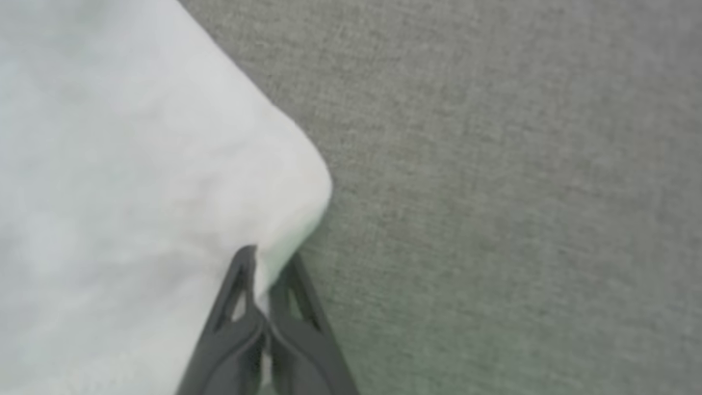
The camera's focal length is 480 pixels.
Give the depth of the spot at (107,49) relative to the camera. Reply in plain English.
It's 10.5 cm away.

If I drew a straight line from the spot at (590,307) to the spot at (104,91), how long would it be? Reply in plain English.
About 12.3 cm apart.

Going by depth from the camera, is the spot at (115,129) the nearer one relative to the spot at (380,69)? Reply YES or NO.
YES.

